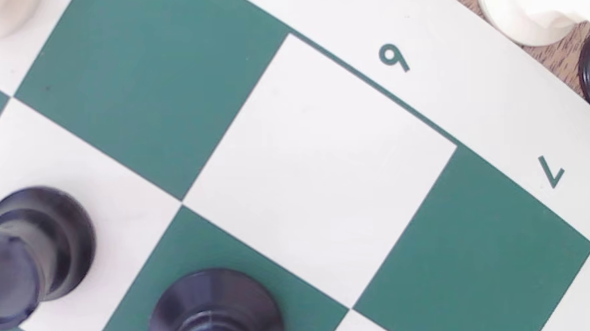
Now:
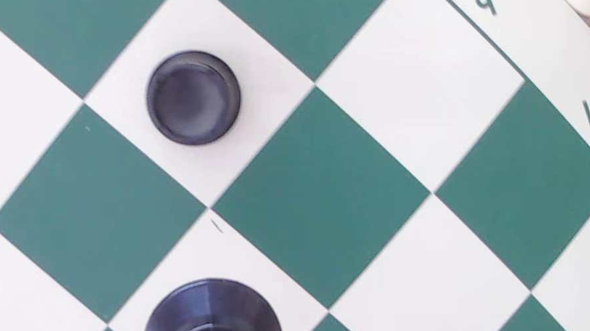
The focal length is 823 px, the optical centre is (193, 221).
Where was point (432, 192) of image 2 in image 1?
[350, 308]
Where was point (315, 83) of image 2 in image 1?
[182, 202]
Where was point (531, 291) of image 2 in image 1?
out of view
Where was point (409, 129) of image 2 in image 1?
[313, 237]
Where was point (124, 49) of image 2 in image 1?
out of view
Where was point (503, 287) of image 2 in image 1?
out of view
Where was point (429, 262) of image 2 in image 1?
out of view
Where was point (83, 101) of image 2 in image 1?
out of view
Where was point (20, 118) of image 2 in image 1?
out of view
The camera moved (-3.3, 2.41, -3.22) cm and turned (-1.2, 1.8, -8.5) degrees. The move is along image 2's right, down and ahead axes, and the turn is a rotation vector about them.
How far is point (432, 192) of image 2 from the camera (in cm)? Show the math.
In image 1: (350, 308)
Lens distortion: too large to triangulate
Depth ~ 18.5 cm
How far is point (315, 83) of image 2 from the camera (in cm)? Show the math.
In image 1: (182, 202)
Lens distortion: small
Without the rotation = (182, 202) rotated by (1.2, -1.8, 8.5) degrees = (160, 181)
Parallax in x = 160 - 315 = -155 px
Pixels from centre = 160 - 193 = -33 px
Depth = (focal length * move right - pixels from centre * move ahead) / parallax = (823 * (-3.3) - (-33) * (-3.22)) / (-155) = (-2715.9 - 106.26) / (-155) = -2822.16 / (-155) = 18.2 cm
